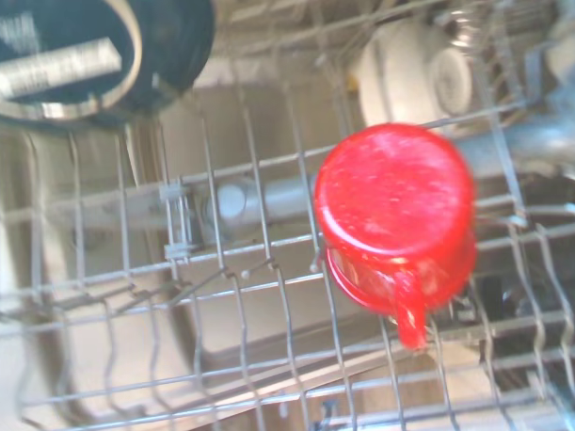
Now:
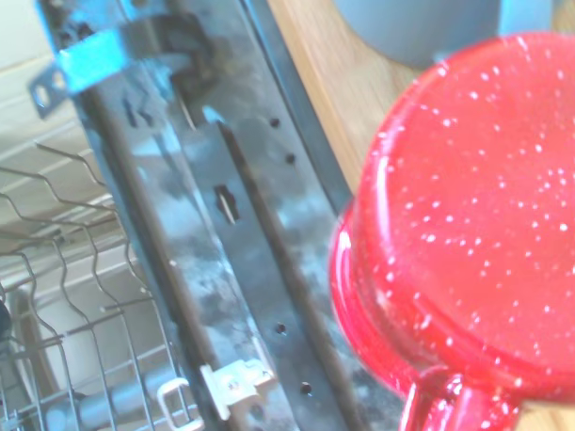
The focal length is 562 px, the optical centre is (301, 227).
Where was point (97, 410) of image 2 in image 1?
[285, 197]
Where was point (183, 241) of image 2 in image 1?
out of view
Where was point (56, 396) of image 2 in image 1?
[236, 170]
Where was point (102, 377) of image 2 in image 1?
[300, 158]
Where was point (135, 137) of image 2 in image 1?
out of view
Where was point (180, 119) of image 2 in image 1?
out of view
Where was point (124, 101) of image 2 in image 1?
out of view
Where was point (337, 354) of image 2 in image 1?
out of view
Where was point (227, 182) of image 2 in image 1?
out of view
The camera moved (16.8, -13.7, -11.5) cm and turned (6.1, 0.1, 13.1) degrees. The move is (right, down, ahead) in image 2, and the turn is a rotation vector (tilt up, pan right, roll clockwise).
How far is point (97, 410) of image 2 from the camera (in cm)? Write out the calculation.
In image 1: (285, 197)
Lens distortion: small
With the camera's turn undone = (285, 197) rotated by (-6.1, -0.1, -13.1) degrees = (284, 261)
Parallax in x = 284 - 97 = 187 px
Pixels from centre = 284 - 301 = -17 px
Depth = (focal length · move right - pixels from centre · move ahead) / parallax = (562 · 16.8 - (-17) · (-11.5)) / 187 = (9441.6 - 195.5) / 187 = 9246.1 / 187 = 49.4 cm
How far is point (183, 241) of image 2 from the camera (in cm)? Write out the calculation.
In image 1: out of view, so can't triangulate
Depth ≈ 28.1 cm
